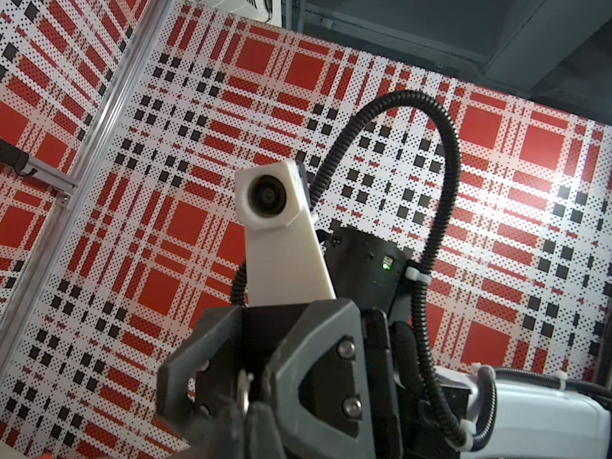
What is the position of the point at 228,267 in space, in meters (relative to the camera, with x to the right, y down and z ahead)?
(-0.157, 0.069, 0.725)

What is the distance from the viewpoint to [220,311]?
180 mm

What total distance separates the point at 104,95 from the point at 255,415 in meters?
0.83

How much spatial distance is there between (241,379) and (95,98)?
2.419ft

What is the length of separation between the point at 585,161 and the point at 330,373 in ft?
2.66

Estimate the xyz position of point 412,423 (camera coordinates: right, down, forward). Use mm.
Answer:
(67, 119, 265)

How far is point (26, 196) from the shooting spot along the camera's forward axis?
619mm

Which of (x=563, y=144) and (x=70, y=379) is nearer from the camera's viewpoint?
(x=70, y=379)

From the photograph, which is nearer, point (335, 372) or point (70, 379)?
point (335, 372)

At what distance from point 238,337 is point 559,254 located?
74.3cm

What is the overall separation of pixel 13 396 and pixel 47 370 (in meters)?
0.08

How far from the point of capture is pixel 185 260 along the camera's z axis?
0.72 metres

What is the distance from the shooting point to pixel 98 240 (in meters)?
0.72

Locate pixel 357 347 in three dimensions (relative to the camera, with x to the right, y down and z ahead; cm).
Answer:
(2.1, 4.8, 17.2)

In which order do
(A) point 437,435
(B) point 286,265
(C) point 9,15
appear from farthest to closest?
1. (C) point 9,15
2. (A) point 437,435
3. (B) point 286,265

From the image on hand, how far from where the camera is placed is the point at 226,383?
172 millimetres

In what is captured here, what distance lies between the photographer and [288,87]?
0.79 metres

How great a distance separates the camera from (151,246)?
72.5cm

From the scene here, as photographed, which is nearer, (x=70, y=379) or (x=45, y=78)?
(x=45, y=78)

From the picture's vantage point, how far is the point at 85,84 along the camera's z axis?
2.182ft

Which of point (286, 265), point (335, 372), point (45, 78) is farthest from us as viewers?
point (45, 78)

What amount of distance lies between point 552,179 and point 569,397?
508mm

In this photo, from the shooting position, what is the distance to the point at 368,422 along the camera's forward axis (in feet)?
0.53
